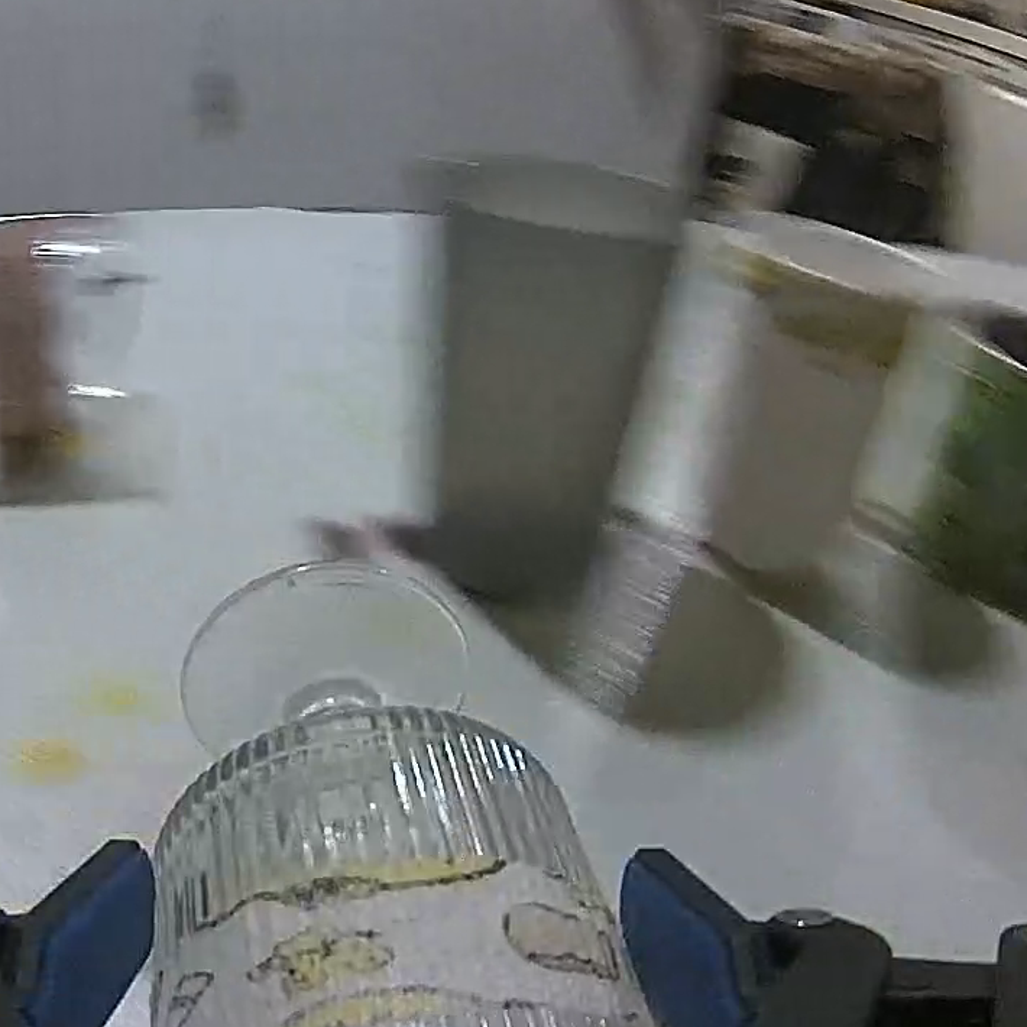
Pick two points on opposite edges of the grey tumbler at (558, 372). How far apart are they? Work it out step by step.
Real size ≈ 12.4 cm
Edge pixels: (558, 162), (558, 593)
Size in pixels = 593 − 162 = 431 px
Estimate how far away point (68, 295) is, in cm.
32.1
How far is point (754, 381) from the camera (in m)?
0.29
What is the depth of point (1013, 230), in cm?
189.7
